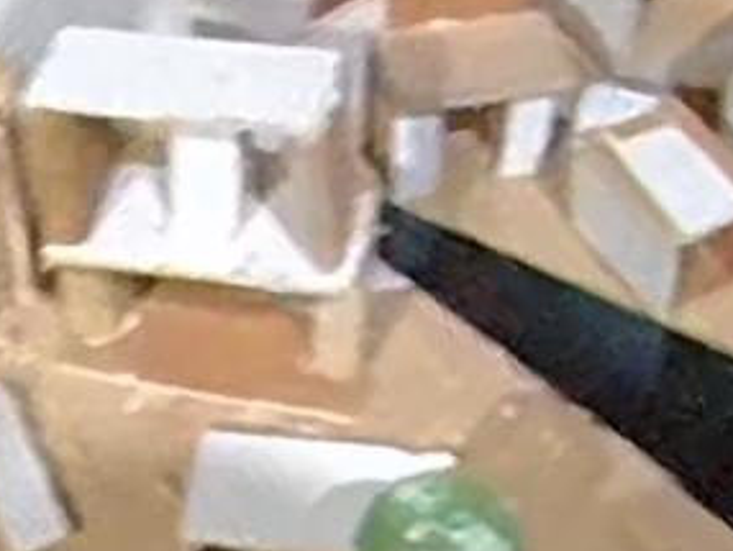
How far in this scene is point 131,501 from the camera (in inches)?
26.36

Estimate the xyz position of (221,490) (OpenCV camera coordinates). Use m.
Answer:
(-0.057, 0.085, 0.676)

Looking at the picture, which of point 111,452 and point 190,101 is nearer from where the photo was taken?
point 190,101

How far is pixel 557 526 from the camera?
66.5 cm

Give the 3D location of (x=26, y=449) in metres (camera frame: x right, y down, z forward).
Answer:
(-0.135, 0.069, 0.683)

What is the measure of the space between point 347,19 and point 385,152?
74mm

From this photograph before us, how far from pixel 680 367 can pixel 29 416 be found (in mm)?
279

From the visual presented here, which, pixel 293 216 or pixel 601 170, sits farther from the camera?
pixel 601 170

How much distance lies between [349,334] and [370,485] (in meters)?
0.070

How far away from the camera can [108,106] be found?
0.621 metres

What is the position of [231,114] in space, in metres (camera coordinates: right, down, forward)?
(-0.048, -0.058, 0.610)

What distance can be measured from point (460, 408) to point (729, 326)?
12.4 centimetres

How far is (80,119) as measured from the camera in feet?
2.055

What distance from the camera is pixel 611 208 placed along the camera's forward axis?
2.447 feet

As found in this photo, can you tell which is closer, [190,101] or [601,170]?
[190,101]

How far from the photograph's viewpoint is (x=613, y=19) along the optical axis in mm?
844

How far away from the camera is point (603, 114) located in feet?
2.431

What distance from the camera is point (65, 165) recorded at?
63.8 centimetres

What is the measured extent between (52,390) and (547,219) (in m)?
0.240

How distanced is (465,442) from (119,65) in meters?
0.202

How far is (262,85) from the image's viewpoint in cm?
61.3
